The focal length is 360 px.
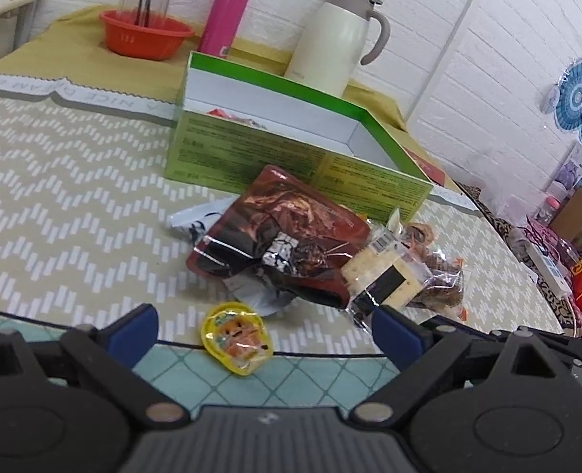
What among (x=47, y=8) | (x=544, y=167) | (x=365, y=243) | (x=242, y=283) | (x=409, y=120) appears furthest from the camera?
(x=544, y=167)

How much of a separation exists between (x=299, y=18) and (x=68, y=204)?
2.200ft

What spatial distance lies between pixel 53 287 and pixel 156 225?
96mm

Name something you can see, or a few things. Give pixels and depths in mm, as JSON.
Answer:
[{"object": "red pouch", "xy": [284, 234], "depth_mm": 246}, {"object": "small yellow snack cup", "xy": [235, 338], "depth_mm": 197}, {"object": "green box", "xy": [298, 144], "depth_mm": 307}, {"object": "table", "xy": [21, 201], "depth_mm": 208}]

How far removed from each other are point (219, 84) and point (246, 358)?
0.384 metres

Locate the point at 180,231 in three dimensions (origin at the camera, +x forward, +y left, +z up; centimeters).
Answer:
(26.4, 8.4, 0.4)

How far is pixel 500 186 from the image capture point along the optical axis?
97.6 centimetres

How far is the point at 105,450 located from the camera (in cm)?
4.5

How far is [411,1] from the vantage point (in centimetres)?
68.6

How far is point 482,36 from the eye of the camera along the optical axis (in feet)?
2.509

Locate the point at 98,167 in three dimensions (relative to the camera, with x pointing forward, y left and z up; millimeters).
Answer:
(274, 167, 59)

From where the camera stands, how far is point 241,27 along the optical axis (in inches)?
26.39

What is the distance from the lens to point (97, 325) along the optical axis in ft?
0.580

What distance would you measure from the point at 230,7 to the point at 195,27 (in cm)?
11.5

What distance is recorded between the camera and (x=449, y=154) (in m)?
1.023

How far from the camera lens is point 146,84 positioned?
445mm

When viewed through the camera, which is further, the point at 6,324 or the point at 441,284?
the point at 441,284

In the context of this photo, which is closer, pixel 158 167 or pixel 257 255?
pixel 257 255
